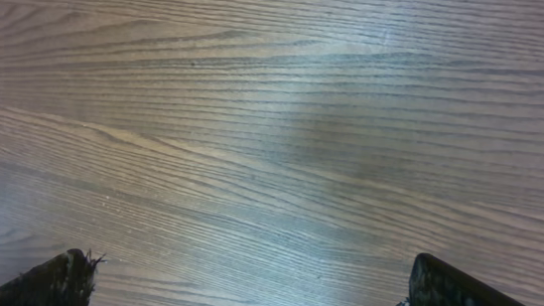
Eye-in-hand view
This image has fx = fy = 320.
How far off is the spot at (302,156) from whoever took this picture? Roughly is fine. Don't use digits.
Thirty-two centimetres.

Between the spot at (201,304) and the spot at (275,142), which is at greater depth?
The spot at (201,304).

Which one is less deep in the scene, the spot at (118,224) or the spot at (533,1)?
The spot at (533,1).

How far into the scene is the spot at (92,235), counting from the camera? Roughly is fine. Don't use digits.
Thirty-nine centimetres.

